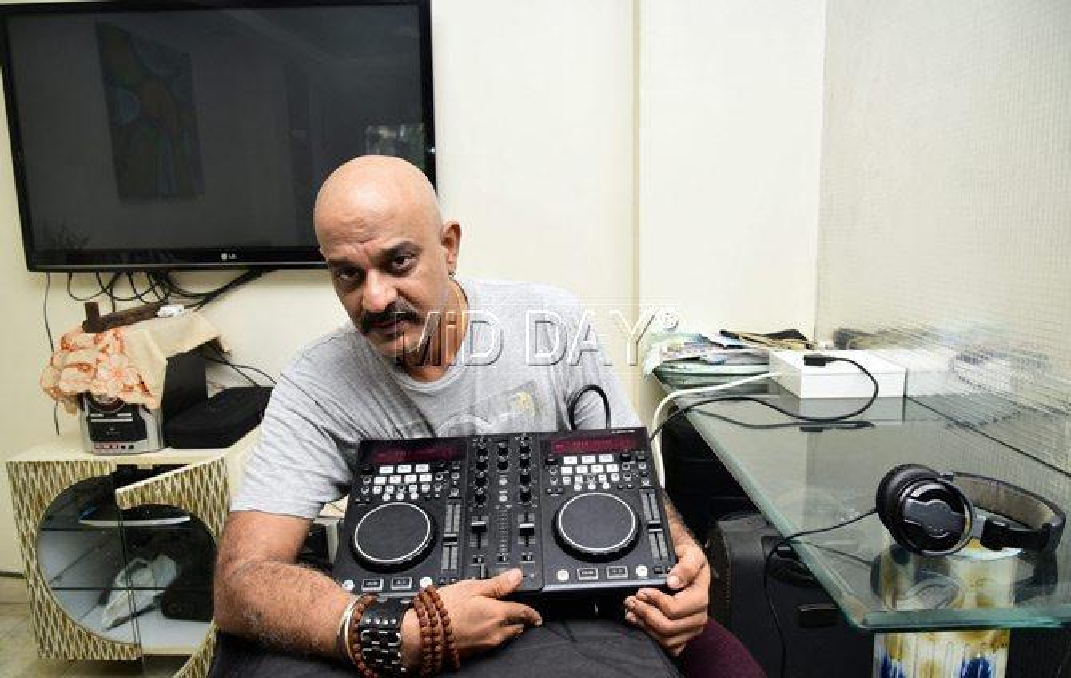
Query: Tell me by how much the point at column 264, row 195 is farther from the camera than the white box at pixel column 836, row 374. In m, please.
Result: Something like 0.44 m.
Query: For this image, determine the depth of the headphone ear cup at pixel column 894, row 494. In m, please.
Result: Estimated at 1.01 m.
Query: What's the depth of the crumpled cloth in this frame in m?
Result: Approximately 1.86 m.
Query: How far does the camera sit from the point at column 1030, row 558 in m?
Result: Its depth is about 1.01 m.
